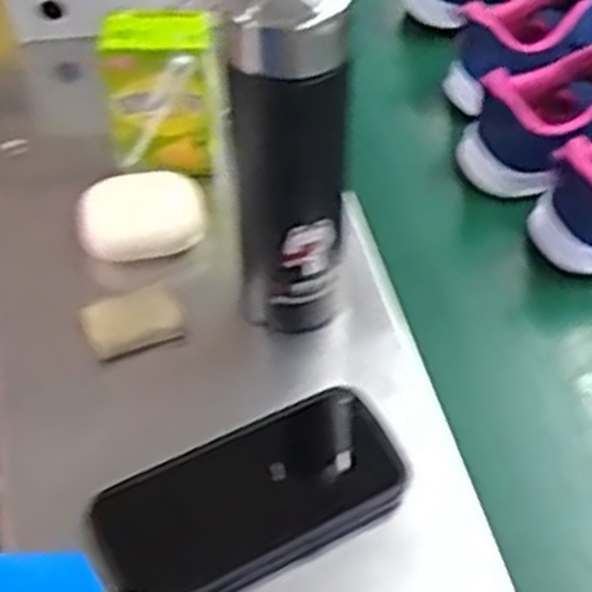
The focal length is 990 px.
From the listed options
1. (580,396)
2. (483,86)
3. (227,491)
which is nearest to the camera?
(580,396)

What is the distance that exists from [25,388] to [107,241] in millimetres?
113

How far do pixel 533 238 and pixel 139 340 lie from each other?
27.4 cm

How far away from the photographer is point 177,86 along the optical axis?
0.639 metres

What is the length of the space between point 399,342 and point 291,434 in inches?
6.71

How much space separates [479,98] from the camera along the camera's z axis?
0.695 m

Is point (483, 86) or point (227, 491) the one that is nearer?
point (483, 86)

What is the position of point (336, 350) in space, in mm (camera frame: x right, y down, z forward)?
(26, 34, 626)

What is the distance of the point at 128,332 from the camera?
23.72 inches

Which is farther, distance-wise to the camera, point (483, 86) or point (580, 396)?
point (483, 86)

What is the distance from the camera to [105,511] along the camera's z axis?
31.09 inches

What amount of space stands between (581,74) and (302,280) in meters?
0.282

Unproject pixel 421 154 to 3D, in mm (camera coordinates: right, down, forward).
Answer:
(105, -117, 812)

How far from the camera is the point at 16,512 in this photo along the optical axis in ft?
1.727

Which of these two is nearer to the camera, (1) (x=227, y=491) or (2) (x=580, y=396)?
(2) (x=580, y=396)

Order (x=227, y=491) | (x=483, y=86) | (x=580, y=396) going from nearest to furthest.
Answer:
1. (x=580, y=396)
2. (x=483, y=86)
3. (x=227, y=491)

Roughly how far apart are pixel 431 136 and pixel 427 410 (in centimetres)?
26.4

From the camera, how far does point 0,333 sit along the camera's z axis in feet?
1.913

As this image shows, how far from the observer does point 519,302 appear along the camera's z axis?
67.9 centimetres

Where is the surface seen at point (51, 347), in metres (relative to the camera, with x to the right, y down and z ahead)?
(-0.141, 0.030, 0.602)

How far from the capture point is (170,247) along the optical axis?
64.6 centimetres

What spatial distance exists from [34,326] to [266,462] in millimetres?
248

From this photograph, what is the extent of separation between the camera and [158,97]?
2.131 ft
